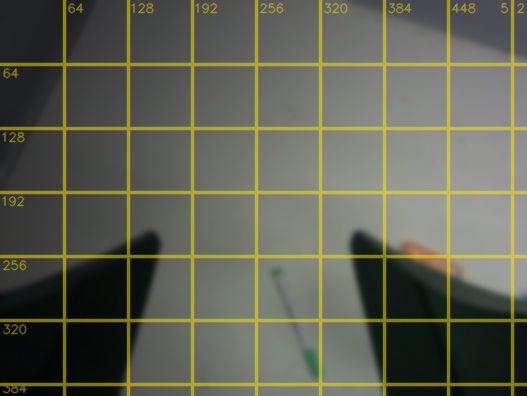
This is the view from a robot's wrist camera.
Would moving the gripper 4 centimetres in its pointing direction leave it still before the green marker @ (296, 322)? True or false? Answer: true
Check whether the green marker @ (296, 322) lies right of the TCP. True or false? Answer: true
